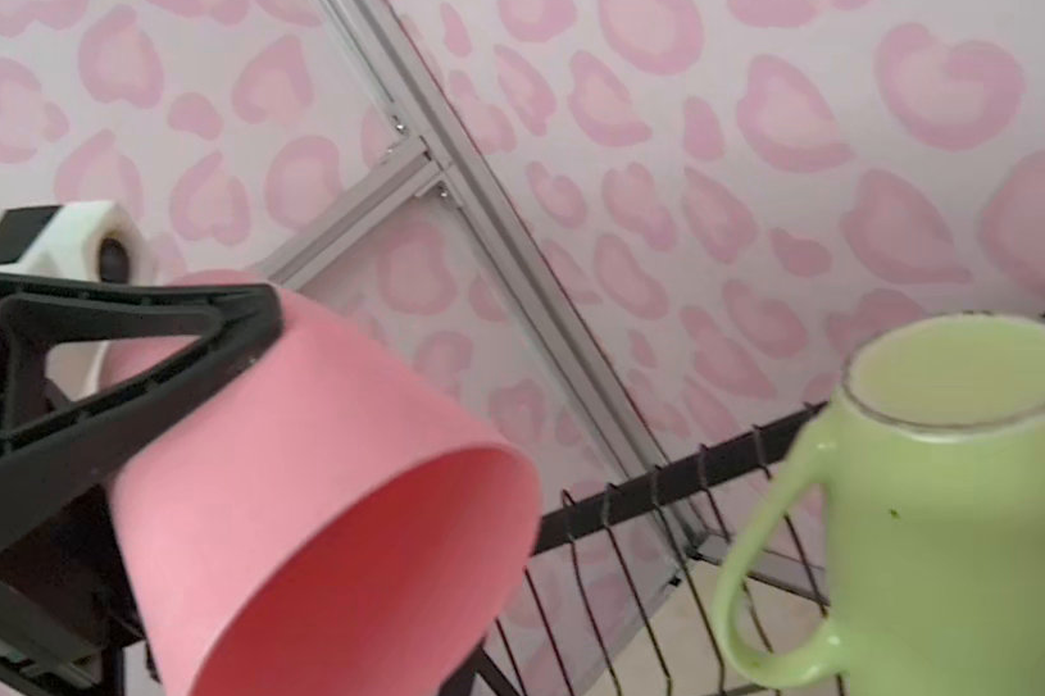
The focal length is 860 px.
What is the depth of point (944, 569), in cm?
21.7
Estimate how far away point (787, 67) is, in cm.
41.0
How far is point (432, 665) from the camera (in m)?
0.212
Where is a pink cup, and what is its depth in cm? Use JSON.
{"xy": [332, 512], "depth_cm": 15.7}
